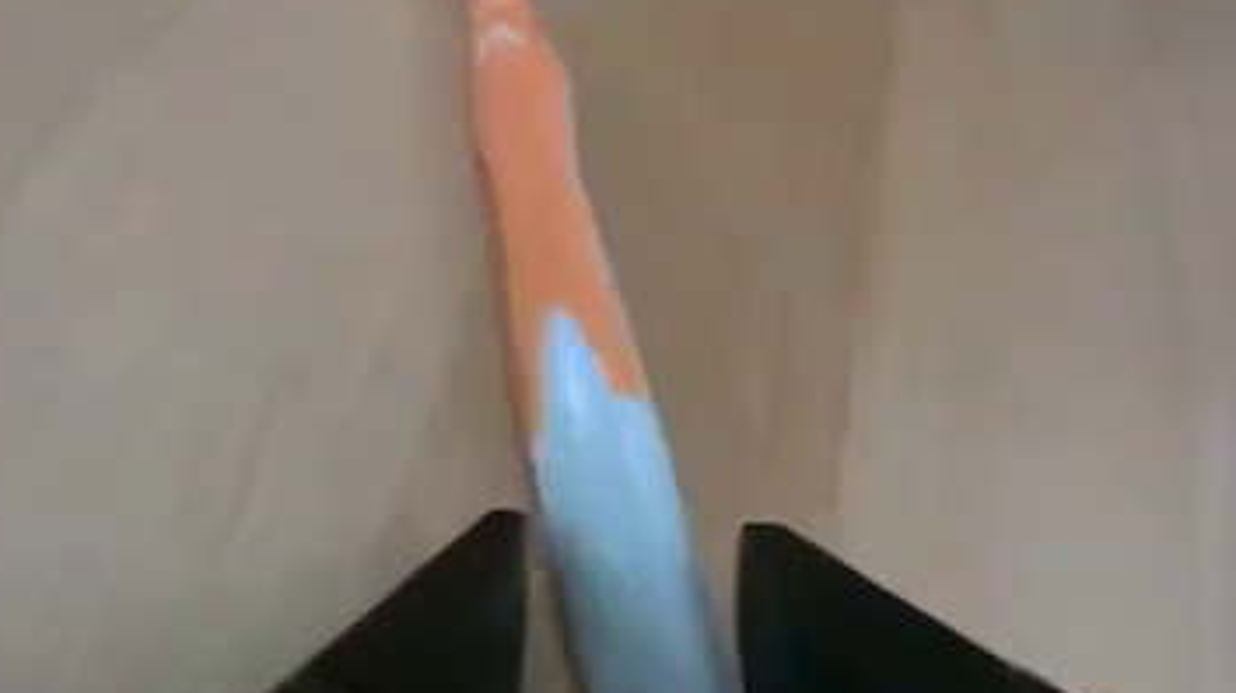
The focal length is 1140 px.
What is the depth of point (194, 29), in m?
0.098
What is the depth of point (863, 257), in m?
0.106
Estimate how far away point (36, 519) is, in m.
0.077
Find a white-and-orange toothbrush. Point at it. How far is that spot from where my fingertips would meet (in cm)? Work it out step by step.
Where the fingertips would meet: pixel (623, 570), depth ≈ 11.0 cm
White-and-orange toothbrush: pixel (642, 628), depth ≈ 8.7 cm
Forward = object depth - fingertip depth = 8.7 - 11.0 = -2.3 cm
Right of the fingertips ≈ -0.1 cm
Down from the fingertips ≈ 0.1 cm
Distance = sqrt(forward^2 + right^2 + down^2) = sqrt((-2.3)^2 + (-0.1)^2 + 0.1^2) = 2.3 cm
